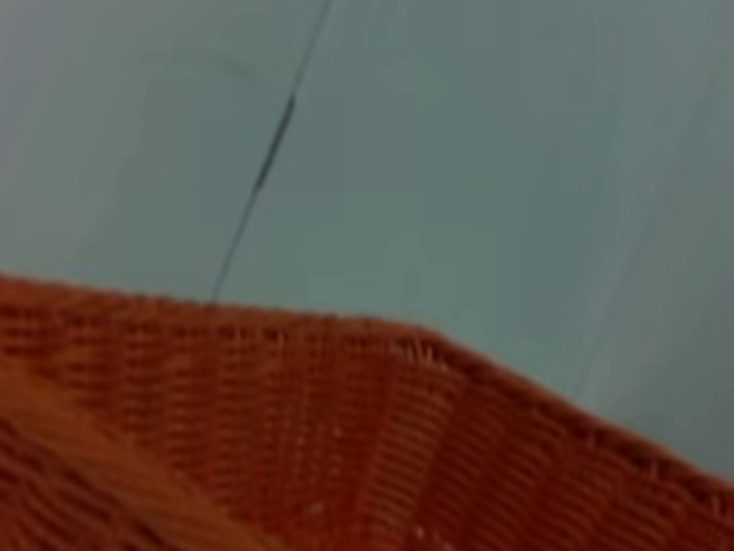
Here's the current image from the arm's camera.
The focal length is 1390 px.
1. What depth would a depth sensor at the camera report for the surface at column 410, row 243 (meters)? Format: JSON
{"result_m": 0.622}
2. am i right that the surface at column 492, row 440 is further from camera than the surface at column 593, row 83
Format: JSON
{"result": false}
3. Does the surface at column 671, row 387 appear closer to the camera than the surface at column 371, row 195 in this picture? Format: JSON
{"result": false}
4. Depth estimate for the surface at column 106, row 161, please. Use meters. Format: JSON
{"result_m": 0.505}
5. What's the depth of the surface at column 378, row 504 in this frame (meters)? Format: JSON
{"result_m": 0.538}
